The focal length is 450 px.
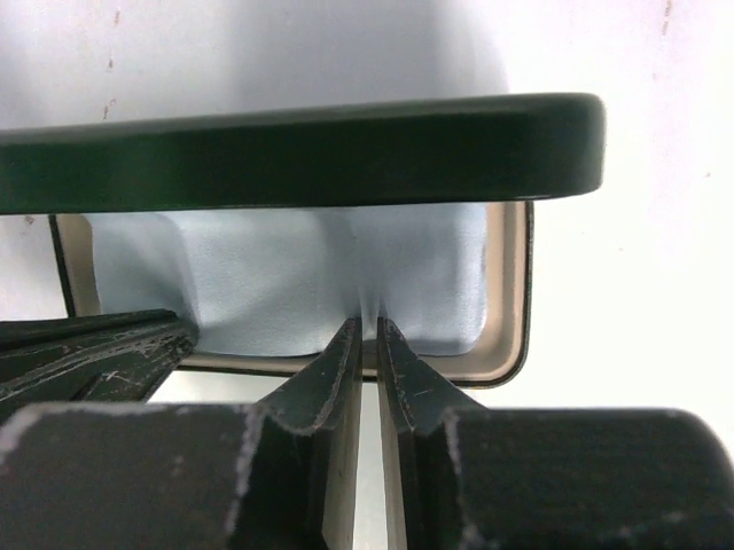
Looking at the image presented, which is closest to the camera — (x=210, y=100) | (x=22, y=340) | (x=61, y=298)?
(x=22, y=340)

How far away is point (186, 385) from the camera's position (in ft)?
0.589

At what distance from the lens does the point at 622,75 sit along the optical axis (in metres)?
0.125

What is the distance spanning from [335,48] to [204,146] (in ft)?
0.287

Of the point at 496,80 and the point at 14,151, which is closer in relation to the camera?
the point at 14,151

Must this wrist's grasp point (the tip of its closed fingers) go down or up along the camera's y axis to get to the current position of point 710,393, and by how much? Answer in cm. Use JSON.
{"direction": "down", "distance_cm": 2.0}

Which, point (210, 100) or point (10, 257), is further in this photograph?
point (10, 257)

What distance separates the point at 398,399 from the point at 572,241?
3.39 inches

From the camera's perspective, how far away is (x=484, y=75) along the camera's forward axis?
0.432 ft

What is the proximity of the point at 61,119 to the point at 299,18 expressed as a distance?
97 mm

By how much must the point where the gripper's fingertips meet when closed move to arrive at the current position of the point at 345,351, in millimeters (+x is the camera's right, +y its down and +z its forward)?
(-5, 2, -37)

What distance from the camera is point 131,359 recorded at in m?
0.144

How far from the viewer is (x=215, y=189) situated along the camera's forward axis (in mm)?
70

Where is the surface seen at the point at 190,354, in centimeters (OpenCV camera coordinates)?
(-7.1, 3.0, 17.5)

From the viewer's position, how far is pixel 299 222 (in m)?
0.153

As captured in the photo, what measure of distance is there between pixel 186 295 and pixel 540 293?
12.7 centimetres

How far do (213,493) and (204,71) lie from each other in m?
0.150

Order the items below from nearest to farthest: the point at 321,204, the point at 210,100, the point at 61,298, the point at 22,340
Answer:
the point at 321,204 < the point at 22,340 < the point at 210,100 < the point at 61,298

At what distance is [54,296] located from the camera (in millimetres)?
182

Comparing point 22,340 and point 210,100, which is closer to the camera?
point 22,340

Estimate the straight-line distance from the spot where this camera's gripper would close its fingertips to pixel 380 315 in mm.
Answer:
8

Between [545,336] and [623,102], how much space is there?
73 millimetres

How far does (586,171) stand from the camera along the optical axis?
63 mm

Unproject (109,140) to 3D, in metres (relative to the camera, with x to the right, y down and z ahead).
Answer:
(-0.042, -0.022, 0.071)

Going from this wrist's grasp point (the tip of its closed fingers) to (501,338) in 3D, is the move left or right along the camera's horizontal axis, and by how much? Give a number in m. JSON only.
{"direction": "right", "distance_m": 0.044}

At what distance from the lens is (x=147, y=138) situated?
0.228 ft

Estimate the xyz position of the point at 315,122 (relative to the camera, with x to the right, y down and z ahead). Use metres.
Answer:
(-0.008, -0.023, 0.065)
